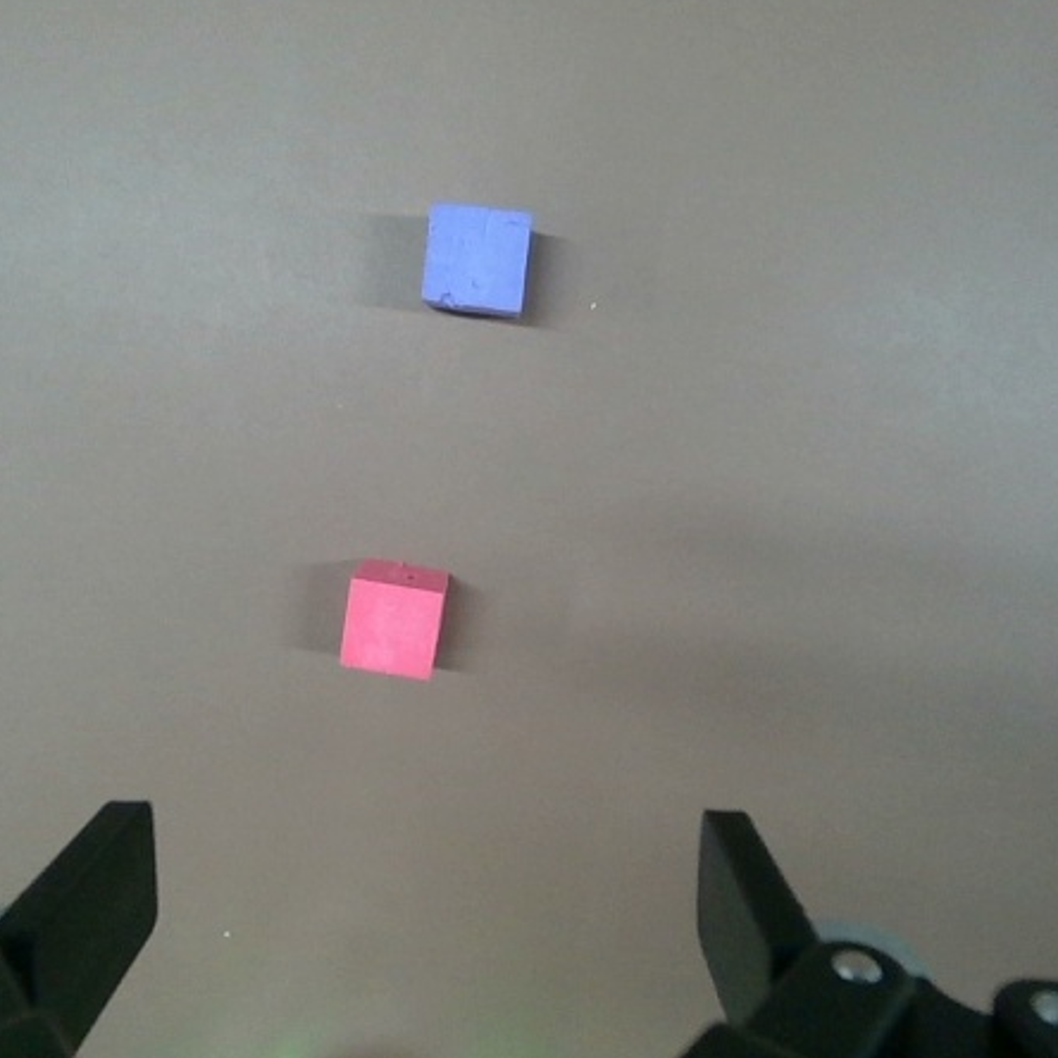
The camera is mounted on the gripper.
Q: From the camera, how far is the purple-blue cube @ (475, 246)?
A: 56 cm
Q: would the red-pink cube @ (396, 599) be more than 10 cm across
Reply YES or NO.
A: NO
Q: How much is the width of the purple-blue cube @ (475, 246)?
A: 6 cm
